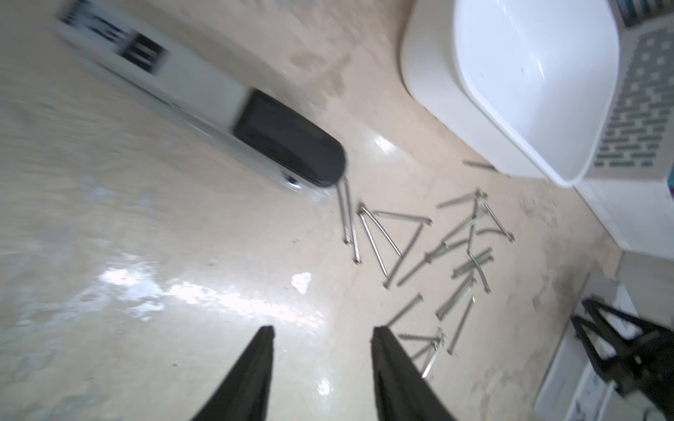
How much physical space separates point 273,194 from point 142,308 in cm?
10.6

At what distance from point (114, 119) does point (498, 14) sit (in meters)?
0.357

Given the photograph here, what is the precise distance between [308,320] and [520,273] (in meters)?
0.318

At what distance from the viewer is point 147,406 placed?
0.517 feet

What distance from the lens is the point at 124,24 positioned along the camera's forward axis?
0.348 feet

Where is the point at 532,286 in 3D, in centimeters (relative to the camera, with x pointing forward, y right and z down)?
(35.2, 30.5, 11.5)

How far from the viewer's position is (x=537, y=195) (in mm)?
326

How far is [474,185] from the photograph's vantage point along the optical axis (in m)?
0.267

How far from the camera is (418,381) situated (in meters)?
0.063

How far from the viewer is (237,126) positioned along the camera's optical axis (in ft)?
0.386

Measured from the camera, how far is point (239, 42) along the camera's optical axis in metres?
0.153

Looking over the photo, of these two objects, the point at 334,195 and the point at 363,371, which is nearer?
the point at 334,195

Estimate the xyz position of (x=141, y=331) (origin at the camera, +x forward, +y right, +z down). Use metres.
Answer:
(0.150, -0.119, 0.076)

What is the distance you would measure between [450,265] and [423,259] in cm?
4.4

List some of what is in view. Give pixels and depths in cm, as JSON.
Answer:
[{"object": "storage box", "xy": [434, 109], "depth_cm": 21.3}, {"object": "nails", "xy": [473, 263], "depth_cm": 28.5}]

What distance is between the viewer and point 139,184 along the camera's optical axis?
140 mm

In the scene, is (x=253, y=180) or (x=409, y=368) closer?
(x=409, y=368)
